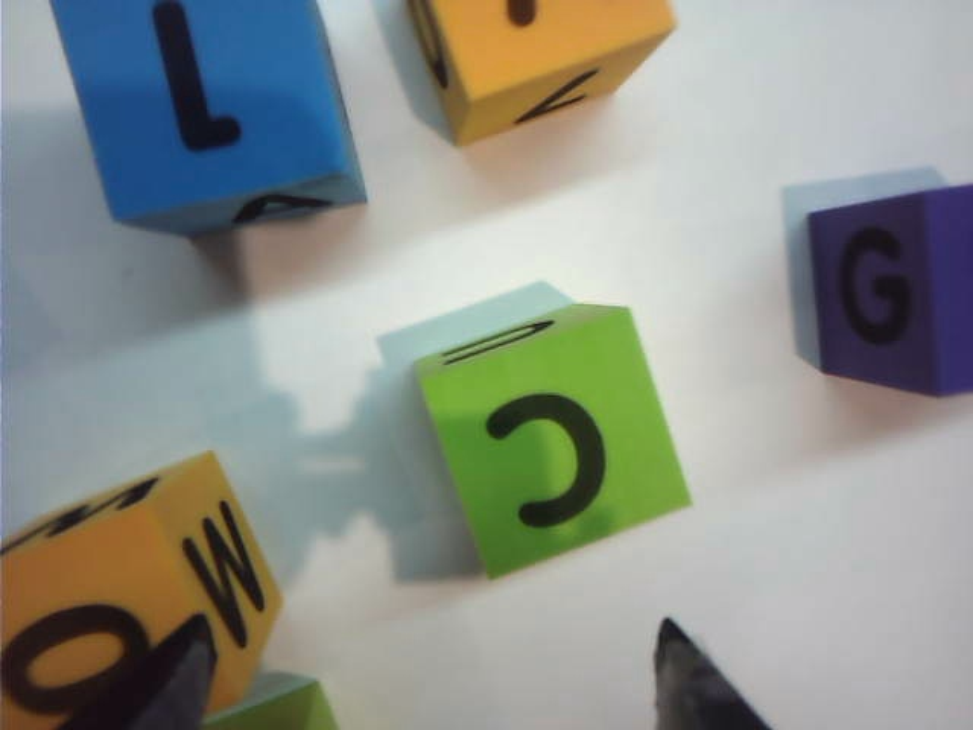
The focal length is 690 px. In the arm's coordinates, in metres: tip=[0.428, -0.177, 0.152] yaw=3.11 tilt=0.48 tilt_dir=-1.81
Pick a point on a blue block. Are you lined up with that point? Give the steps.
Blue block: pixel (210, 98)
Going straight down, the gripper lands at: (428, 477)
Offset right in the image ≈ -0.047 m
Offset up in the image ≈ 0.090 m
Image right, in the arm's axes = (cos(yaw), sin(yaw)) = (cos(3.11), sin(3.11)) = (-1.000, 0.032)
Image up, in the arm's axes = (-sin(yaw), cos(yaw)) = (-0.032, -1.000)
Move = offset right × image right + offset up × image up = -0.047 × (-1.000, 0.032) + 0.090 × (-0.032, -1.000) = (0.044, -0.092) m
Target = tip + move = (0.428, -0.177) + (0.044, -0.092) = (0.472, -0.269) m
Length of the move = √(0.044² + (-0.092)²) = 0.102 m
Lined up (within 0.02 m)? 0.102 ≥ 0.02, so no
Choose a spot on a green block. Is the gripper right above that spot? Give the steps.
Green block: pixel (545, 409)
Going straight down, the gripper lands at: (428, 477)
Offset right in the image ≈ 0.025 m
Offset up in the image ≈ 0.026 m
Image right, in the arm's axes = (cos(yaw), sin(yaw)) = (cos(3.11), sin(3.11)) = (-1.000, 0.032)
Image up, in the arm's axes = (-sin(yaw), cos(yaw)) = (-0.032, -1.000)
Move = offset right × image right + offset up × image up = 0.025 × (-1.000, 0.032) + 0.026 × (-0.032, -1.000) = (-0.026, -0.025) m
Target = tip + move = (0.428, -0.177) + (-0.026, -0.025) = (0.402, -0.202) m
Length of the move = √((-0.026)² + (-0.025)²) = 0.036 m
Lined up (within 0.02 m)? 0.036 ≥ 0.02, so no
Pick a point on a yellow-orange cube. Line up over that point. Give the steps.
Yellow-orange cube: pixel (110, 571)
Going straight down, the gripper lands at: (428, 477)
Offset right in the image ≈ -0.068 m
Offset up in the image ≈ -0.010 m
Image right, in the arm's axes = (cos(yaw), sin(yaw)) = (cos(3.11), sin(3.11)) = (-1.000, 0.032)
Image up, in the arm's axes = (-sin(yaw), cos(yaw)) = (-0.032, -1.000)
Move = offset right × image right + offset up × image up = -0.068 × (-1.000, 0.032) + (-0.010) × (-0.032, -1.000) = (0.068, 0.008) m
Target = tip + move = (0.428, -0.177) + (0.068, 0.008) = (0.496, -0.169) m
Length of the move = √(0.068² + 0.008²) = 0.068 m
Lined up before the move (within 0.02 m)? 0.068 ≥ 0.02, so no
